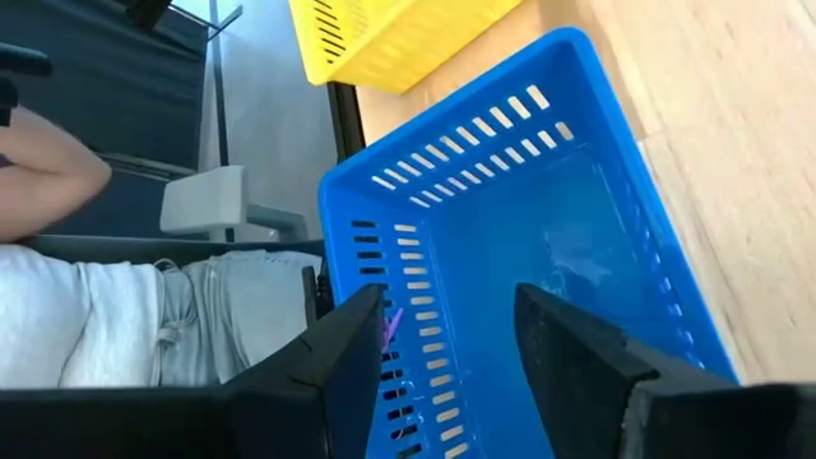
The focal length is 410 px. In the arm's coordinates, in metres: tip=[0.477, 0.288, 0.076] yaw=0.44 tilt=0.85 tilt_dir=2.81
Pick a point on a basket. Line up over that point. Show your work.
Basket: at (375, 42)
Spot straight below the gripper: (558, 303)
Offset right in the image ≈ -0.049 m
Offset up in the image ≈ 0.106 m
Image right, in the arm's axes = (cos(yaw), sin(yaw)) = (cos(0.44), sin(0.44)) = (0.905, 0.426)
Image up, in the arm's axes = (-sin(yaw), cos(yaw)) = (-0.426, 0.905)
Move = offset right × image right + offset up × image up = -0.049 × (0.905, 0.426) + 0.106 × (-0.426, 0.905) = (-0.090, 0.075) m
Target = tip + move = (0.477, 0.288) + (-0.090, 0.075) = (0.387, 0.363) m
Length of the move = √((-0.090)² + 0.075²) = 0.117 m
Lined up already (within 0.02 m)? 0.117 ≥ 0.02, so no
